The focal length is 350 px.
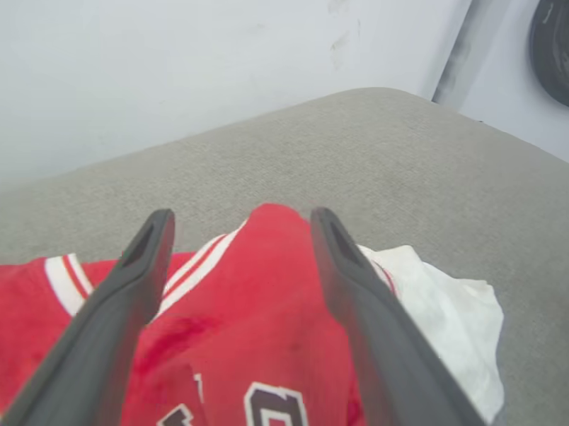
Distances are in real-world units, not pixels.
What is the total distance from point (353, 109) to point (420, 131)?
0.309 ft

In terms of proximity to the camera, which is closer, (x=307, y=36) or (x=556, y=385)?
(x=556, y=385)

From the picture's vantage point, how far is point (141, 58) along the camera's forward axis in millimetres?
429

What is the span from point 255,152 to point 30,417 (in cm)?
34.2

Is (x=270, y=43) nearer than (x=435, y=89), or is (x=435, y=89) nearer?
(x=270, y=43)

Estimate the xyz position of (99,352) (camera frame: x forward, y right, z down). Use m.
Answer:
(0.062, -0.034, 0.026)

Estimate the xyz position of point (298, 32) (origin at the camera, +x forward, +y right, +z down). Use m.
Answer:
(0.546, 0.023, -0.293)

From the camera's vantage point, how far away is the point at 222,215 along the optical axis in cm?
29.1

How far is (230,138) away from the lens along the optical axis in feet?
1.316

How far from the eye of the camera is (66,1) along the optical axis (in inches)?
13.61

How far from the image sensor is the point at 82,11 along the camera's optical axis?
361 mm

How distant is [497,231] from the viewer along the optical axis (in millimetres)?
321

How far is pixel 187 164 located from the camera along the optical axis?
1.149 ft

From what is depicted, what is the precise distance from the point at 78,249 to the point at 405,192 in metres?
0.293

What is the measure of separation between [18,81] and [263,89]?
1.142 ft

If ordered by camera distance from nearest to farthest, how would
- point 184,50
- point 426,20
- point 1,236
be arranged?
1. point 1,236
2. point 184,50
3. point 426,20

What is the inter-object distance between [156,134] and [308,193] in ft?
0.974

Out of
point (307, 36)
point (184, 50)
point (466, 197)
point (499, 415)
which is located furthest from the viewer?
point (307, 36)

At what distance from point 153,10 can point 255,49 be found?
0.166 metres

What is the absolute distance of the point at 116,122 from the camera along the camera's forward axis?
457 millimetres

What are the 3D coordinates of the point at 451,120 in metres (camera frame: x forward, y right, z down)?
(0.496, 0.234, -0.131)

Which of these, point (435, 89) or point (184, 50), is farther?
point (435, 89)

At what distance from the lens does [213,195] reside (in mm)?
311
